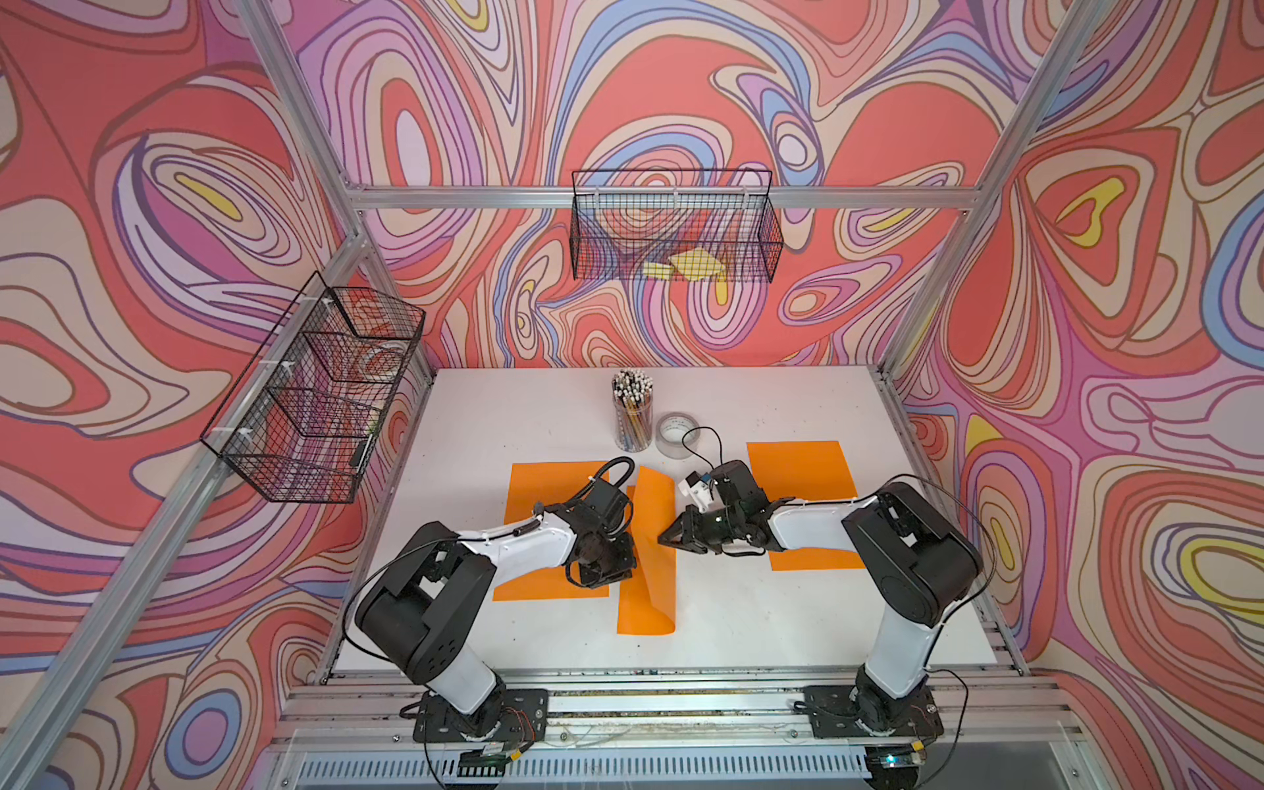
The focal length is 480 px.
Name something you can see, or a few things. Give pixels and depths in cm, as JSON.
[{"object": "yellow sticky notes", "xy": [696, 263], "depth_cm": 93.1}, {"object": "aluminium frame rail", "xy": [419, 731], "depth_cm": 73.2}, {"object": "clear cup of pencils", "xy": [632, 389], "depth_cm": 94.7}]
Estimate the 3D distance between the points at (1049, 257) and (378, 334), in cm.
123.7
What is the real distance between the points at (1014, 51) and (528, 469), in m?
1.116
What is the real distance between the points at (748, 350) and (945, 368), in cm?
43.4
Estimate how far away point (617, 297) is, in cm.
111.9
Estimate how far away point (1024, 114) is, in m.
0.802
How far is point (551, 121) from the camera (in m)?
0.841
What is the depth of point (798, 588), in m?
0.880
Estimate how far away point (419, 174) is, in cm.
89.1
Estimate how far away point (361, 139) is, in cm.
84.8
